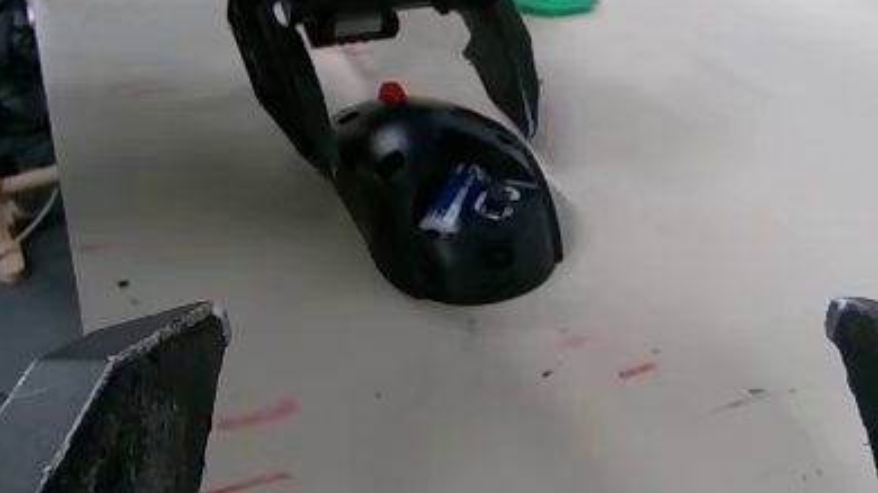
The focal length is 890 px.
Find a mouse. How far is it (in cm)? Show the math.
Location: (442, 190)
Edge pixels: (364, 238), (529, 151)
Apparent size = sqrt((529 - 364)^2 + (238 - 151)^2) = 187 px
Actual size ≈ 6.0 cm
Distance from the camera = focal length * actual size / apparent size = 890 * 6.0 / 187 = 28.6 cm
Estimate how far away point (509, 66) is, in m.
0.33
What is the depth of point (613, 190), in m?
0.32
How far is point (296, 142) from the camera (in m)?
0.30
